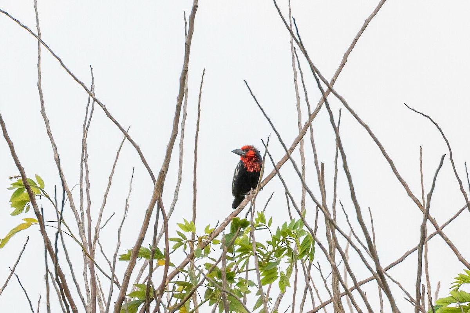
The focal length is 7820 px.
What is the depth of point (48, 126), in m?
10.052
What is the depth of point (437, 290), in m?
10.443
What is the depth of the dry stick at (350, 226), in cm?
763.5
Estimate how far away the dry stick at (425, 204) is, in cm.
848.8
